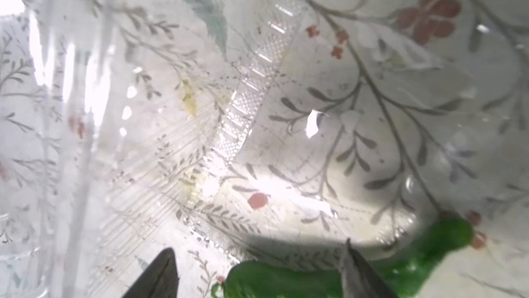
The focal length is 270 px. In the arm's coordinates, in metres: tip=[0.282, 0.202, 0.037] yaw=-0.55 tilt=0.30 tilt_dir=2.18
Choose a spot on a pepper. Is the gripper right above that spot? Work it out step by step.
Pepper: at (267, 293)
Where the gripper would land: (282, 207)
Gap right in the picture ≈ -0.004 m
Gap up in the picture ≈ -0.038 m
Picture right, in the arm's axes = (cos(yaw), sin(yaw)) = (cos(-0.55), sin(-0.55)) = (0.853, -0.523)
Picture up, in the arm's axes = (-sin(yaw), cos(yaw)) = (0.523, 0.853)
Move = gap right × picture right + gap up × picture up = -0.004 × (0.853, -0.523) + (-0.038) × (0.523, 0.853) = (-0.023, -0.030) m
Target = tip + move = (0.282, 0.202) + (-0.023, -0.030) = (0.259, 0.172) m
Distance to move = √((-0.023)² + (-0.030)²) = 0.038 m
Lined up (within 0.02 m)? 0.038 ≥ 0.02, so no
